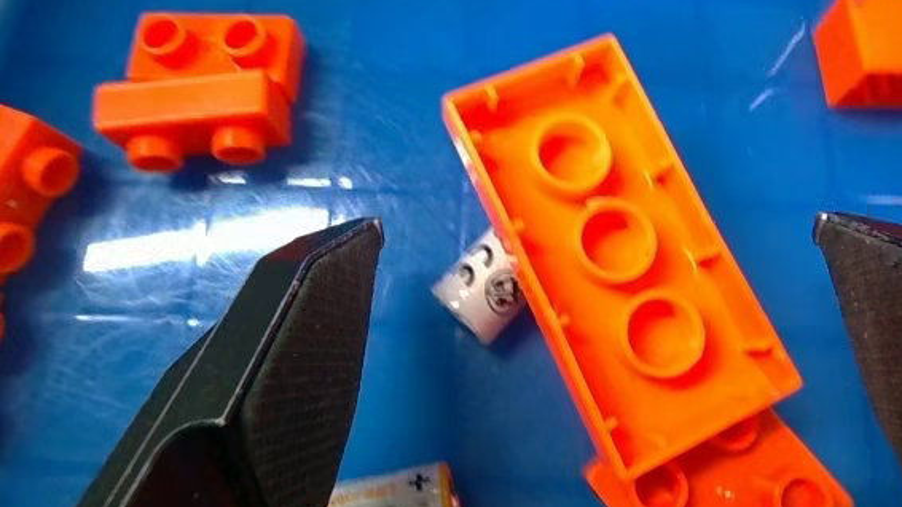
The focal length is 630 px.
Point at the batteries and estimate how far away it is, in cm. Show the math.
Position in the image: (480, 287)
Edges: (458, 258), (517, 316)
Size in the image = √((517 - 458)² + (316 - 258)²) = 83 px
Physical size ≈ 1.5 cm
Depth = focal length · physical size / size in the image = 630 · 1.5 / 83 = 11.4 cm
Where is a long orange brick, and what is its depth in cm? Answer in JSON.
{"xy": [622, 247], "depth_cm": 10.6}
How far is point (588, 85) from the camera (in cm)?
11.8
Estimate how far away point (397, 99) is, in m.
0.140
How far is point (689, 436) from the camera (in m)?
0.094
